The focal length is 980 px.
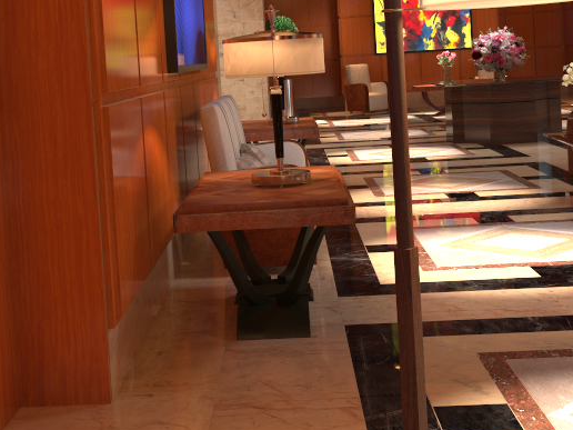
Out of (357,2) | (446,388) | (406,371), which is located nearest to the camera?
(406,371)

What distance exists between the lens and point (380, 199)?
797 centimetres

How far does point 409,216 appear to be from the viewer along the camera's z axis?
5.62 feet

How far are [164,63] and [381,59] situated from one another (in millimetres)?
15511

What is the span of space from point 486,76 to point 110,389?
17.1 m

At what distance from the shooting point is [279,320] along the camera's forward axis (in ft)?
14.0

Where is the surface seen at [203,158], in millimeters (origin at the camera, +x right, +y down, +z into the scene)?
(-598, -408, 7096)

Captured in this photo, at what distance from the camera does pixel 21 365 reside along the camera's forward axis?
138 inches

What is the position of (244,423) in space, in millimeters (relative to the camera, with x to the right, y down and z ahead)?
(-138, 670, 3279)

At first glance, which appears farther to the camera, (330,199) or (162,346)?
(162,346)

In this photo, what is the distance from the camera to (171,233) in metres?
5.05

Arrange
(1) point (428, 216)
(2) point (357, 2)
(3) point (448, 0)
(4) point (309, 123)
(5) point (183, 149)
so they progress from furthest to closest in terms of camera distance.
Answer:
(2) point (357, 2) > (4) point (309, 123) > (1) point (428, 216) > (5) point (183, 149) > (3) point (448, 0)

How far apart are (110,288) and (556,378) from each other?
159cm

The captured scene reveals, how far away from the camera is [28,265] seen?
3447 millimetres

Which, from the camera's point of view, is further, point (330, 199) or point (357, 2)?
point (357, 2)

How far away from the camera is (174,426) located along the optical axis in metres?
3.29

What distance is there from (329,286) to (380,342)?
1.04 meters

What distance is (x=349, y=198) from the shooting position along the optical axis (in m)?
4.12

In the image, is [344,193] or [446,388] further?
[344,193]

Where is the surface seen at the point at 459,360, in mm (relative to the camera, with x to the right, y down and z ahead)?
(644, 539, 3827)

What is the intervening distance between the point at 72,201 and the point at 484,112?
9158 millimetres

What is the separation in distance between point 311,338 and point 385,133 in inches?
405

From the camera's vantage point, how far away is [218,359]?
3974 millimetres
